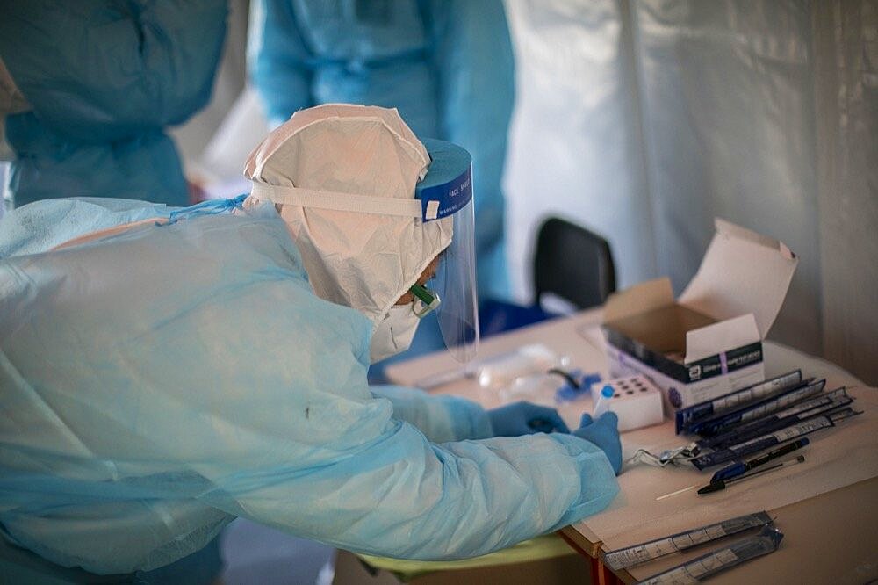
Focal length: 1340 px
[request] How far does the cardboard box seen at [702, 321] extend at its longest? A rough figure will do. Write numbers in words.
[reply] twenty-nine centimetres
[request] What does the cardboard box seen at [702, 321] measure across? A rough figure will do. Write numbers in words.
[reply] eighteen centimetres
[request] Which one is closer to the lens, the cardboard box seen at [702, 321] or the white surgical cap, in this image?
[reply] the white surgical cap
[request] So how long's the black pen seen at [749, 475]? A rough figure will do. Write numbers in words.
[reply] thirteen centimetres
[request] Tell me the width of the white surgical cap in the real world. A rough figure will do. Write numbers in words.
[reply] twenty-four centimetres
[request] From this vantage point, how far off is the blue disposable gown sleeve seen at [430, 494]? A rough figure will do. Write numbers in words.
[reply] one hundred forty-five centimetres
